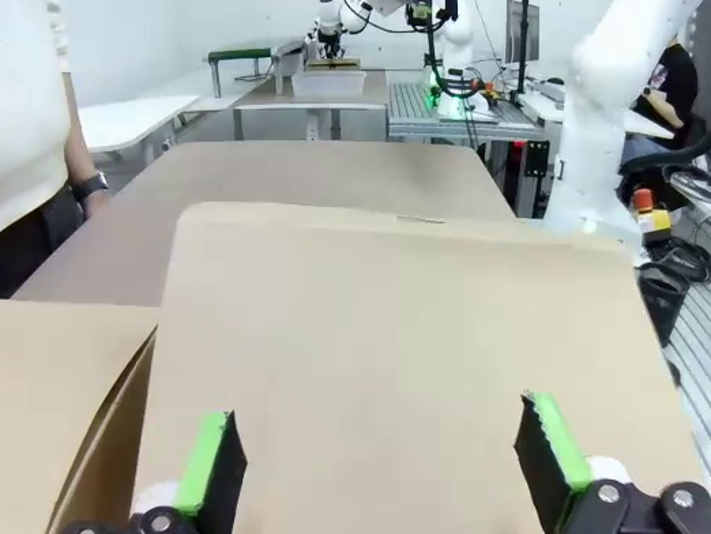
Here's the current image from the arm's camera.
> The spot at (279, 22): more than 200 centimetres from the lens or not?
yes
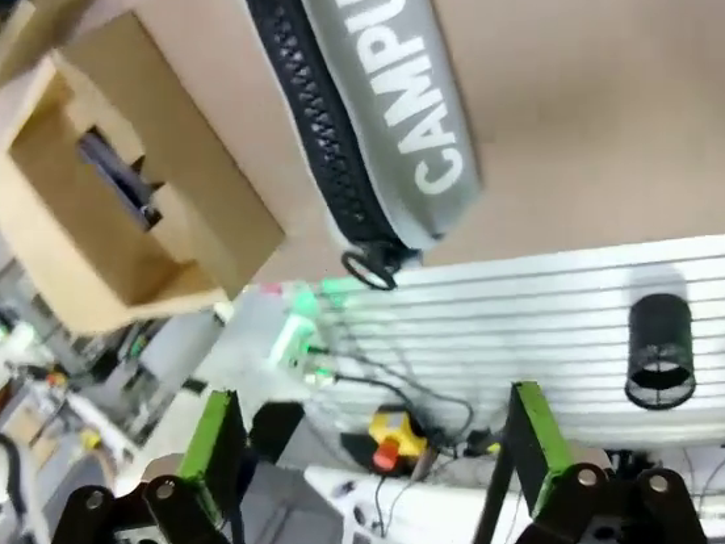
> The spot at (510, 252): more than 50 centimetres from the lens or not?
no
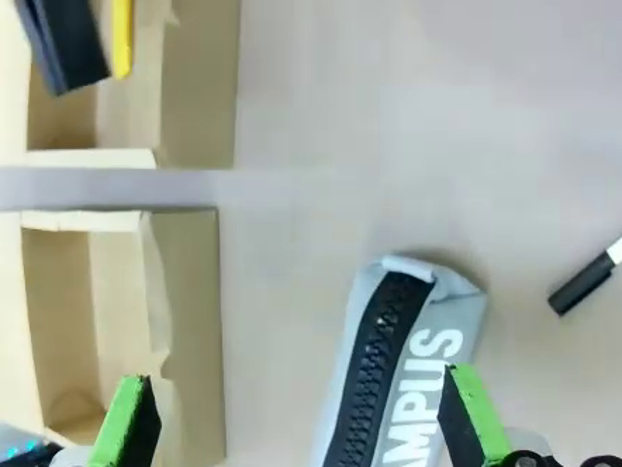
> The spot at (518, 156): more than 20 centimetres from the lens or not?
yes
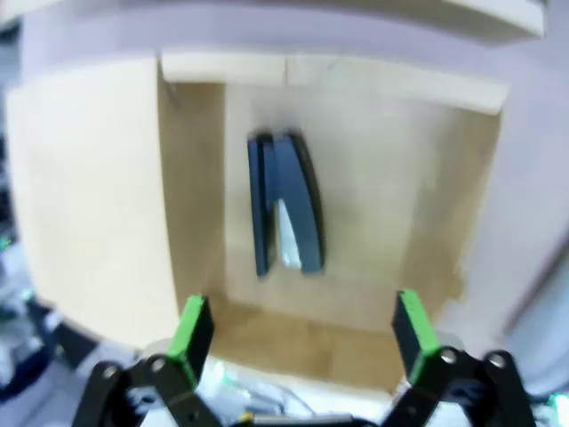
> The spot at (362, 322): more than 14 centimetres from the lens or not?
yes
